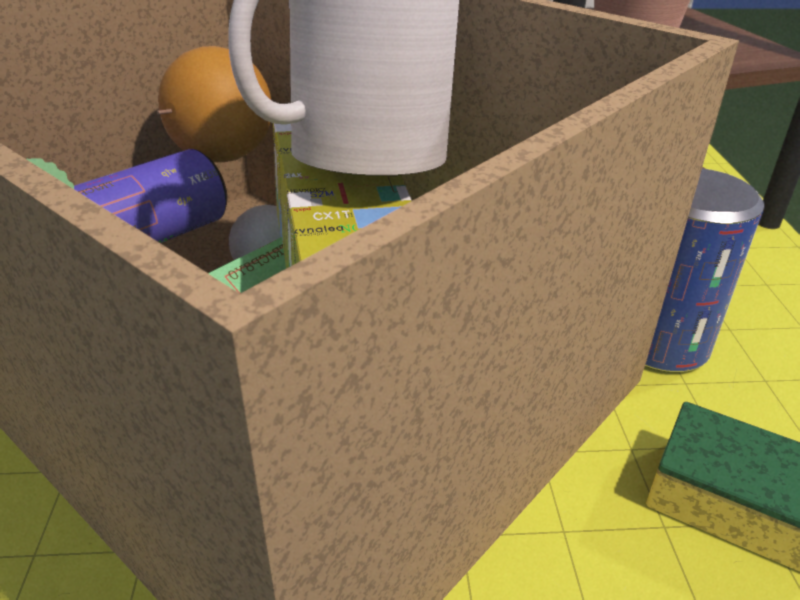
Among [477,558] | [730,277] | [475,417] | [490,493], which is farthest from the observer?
[730,277]

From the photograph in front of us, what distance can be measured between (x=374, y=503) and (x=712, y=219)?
271mm

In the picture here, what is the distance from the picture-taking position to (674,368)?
1.539ft

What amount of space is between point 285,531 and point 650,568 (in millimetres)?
229

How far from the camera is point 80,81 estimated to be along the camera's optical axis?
504 mm

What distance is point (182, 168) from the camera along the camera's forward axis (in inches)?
18.79

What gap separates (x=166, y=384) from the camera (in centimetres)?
20.0

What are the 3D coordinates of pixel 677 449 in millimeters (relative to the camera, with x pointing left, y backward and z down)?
(-146, -375, 79)

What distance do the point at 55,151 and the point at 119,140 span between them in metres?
0.05

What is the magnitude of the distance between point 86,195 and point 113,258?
28.3cm

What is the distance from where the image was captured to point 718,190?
42.6 cm

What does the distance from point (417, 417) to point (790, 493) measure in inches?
8.84

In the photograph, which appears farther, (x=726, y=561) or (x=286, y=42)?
(x=286, y=42)

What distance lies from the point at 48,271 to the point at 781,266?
1.821ft

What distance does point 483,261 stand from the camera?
233mm

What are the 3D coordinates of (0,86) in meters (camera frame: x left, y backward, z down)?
(0.261, -0.465, -0.140)

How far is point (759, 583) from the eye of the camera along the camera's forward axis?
0.35m

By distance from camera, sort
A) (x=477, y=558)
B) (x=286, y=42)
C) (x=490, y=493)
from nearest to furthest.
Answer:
(x=490, y=493)
(x=477, y=558)
(x=286, y=42)

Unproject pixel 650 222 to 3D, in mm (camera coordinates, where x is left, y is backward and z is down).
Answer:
(-123, -350, -38)

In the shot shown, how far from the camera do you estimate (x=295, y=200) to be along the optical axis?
383mm

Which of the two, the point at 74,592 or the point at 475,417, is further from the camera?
the point at 74,592

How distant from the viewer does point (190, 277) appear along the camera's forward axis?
0.17m
